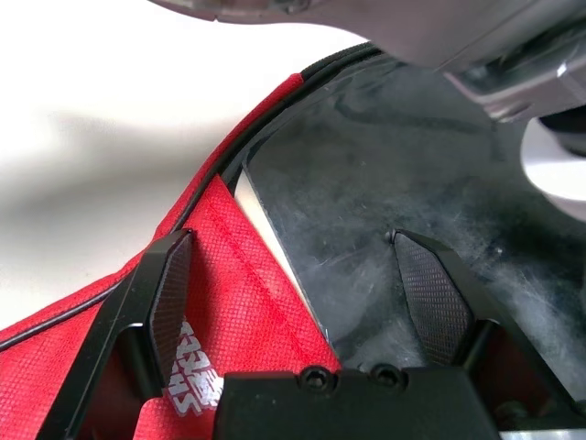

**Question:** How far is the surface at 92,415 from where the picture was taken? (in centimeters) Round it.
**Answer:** 6 centimetres

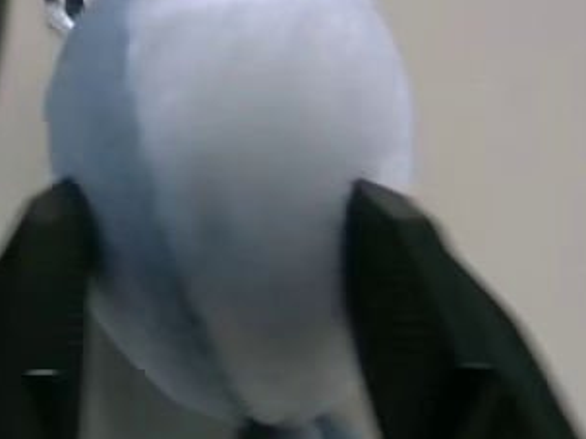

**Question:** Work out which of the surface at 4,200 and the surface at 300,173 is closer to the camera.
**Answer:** the surface at 300,173

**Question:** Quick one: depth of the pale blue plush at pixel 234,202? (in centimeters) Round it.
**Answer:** 12 centimetres

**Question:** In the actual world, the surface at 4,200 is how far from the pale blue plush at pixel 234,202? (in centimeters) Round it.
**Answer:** 7 centimetres

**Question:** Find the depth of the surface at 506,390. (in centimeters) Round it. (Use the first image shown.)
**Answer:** 8 centimetres

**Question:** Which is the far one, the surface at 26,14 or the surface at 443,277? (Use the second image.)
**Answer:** the surface at 26,14

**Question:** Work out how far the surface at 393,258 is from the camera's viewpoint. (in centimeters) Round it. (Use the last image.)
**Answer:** 11 centimetres

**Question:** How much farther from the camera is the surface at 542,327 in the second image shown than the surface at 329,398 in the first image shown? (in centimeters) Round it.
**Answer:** 15 centimetres

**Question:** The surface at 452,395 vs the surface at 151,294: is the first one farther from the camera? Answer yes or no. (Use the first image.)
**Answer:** no

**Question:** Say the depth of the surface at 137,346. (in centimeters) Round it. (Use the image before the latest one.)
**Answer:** 8 centimetres

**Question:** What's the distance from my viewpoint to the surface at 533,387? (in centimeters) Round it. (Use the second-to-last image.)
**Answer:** 7 centimetres

